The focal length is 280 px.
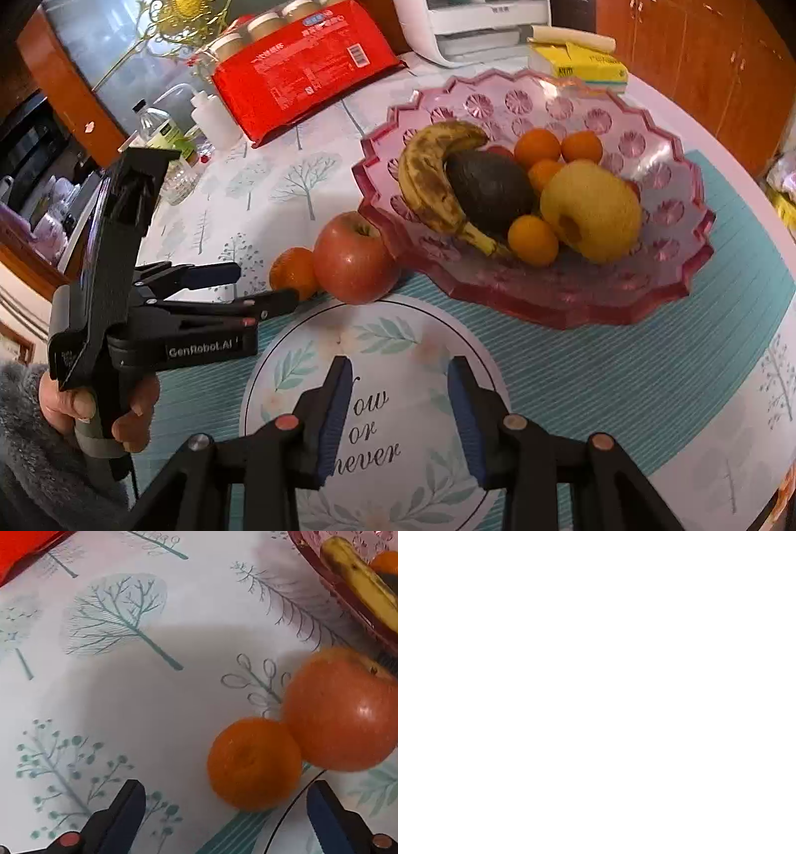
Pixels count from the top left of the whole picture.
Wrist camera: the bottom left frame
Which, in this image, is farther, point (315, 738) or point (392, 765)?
point (392, 765)

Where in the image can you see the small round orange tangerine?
(254, 764)

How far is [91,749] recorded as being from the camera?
0.154m

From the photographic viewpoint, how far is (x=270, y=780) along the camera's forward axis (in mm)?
113

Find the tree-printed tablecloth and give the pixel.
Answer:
(53, 661)

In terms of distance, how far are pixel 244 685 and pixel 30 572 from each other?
0.864 ft

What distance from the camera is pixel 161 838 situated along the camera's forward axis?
13.0 centimetres

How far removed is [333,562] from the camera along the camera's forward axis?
15.1 centimetres

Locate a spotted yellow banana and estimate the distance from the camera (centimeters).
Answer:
(373, 593), 12.9 centimeters

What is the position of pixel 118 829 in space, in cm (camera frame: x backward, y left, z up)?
(-8.2, 2.8, -4.5)

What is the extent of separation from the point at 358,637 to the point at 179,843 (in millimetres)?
198

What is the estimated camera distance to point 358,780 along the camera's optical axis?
0.463 ft

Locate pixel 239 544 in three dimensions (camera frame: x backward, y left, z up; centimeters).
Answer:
(-25.2, -3.8, 15.3)

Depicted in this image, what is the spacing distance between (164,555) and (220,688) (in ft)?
0.511

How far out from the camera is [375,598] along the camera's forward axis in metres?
0.129

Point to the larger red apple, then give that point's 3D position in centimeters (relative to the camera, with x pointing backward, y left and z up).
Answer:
[346, 710], at (-10.8, -6.4, -0.7)

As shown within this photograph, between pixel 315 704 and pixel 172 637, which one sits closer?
pixel 315 704

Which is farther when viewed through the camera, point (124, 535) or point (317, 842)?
point (124, 535)

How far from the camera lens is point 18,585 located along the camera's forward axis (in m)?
0.237

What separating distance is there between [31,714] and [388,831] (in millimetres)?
244

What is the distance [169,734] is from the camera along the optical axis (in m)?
0.158
